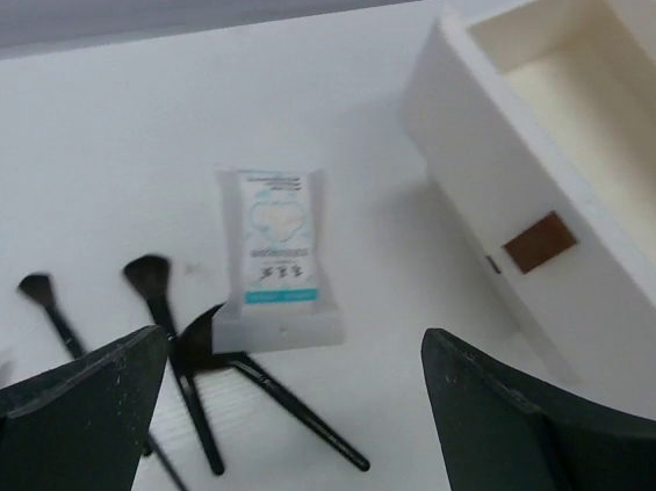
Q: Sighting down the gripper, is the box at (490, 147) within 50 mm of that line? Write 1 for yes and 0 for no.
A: 0
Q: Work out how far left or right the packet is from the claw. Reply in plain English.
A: My estimate is 27 mm to the left.
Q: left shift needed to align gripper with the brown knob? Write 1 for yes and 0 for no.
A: 0
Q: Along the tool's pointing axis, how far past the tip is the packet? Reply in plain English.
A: Approximately 179 mm.
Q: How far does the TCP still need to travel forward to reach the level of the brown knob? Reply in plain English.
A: Roughly 89 mm.
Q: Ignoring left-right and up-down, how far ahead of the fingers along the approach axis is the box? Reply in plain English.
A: 128 mm forward.
